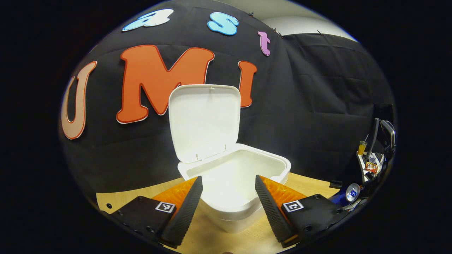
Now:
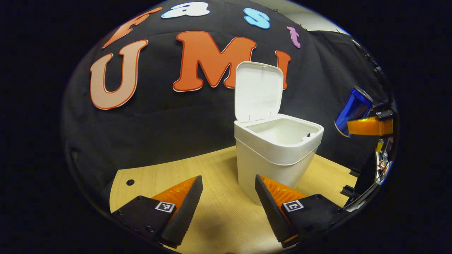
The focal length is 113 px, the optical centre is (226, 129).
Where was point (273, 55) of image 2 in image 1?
[236, 67]
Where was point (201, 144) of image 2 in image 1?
[159, 175]
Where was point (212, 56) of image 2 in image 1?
[157, 76]
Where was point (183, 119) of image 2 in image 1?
[134, 152]
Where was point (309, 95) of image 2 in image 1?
[277, 108]
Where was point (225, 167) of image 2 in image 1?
hidden
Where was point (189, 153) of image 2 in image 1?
[150, 184]
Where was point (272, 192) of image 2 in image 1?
on the gripper
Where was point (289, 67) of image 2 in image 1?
[254, 80]
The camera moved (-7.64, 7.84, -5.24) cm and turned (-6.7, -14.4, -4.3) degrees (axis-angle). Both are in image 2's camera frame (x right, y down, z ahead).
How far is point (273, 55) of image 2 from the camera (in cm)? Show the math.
In image 1: (236, 67)
Lens distortion: too large to triangulate
Depth ≈ 45.6 cm
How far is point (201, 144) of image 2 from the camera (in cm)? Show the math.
In image 1: (159, 175)
Lens distortion: too large to triangulate
Depth ≈ 54.4 cm
